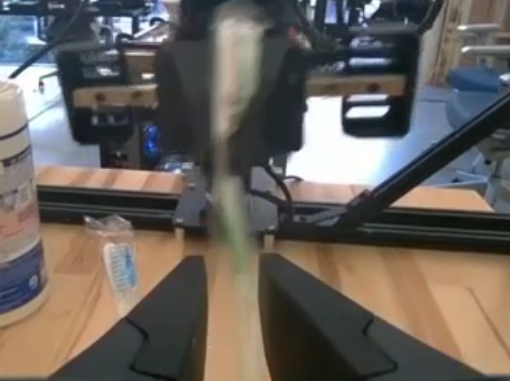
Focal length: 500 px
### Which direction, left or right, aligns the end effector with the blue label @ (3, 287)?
left

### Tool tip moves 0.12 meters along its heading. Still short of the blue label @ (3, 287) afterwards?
yes

